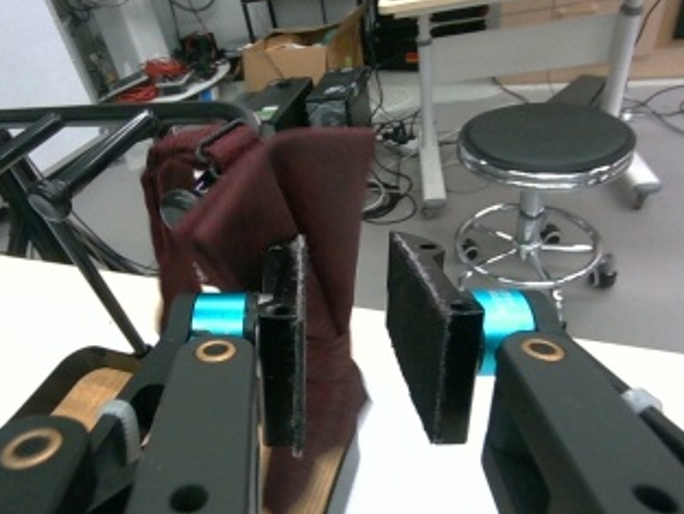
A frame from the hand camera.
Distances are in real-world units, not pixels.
what is distance between pixel x=116, y=344 and pixel x=210, y=318
=> 0.30 m.
what is distance between pixel x=486, y=270 and pixel x=674, y=92
=> 1.38 m.
what is distance between pixel x=27, y=77 and pixel x=22, y=97
=> 0.09 m.
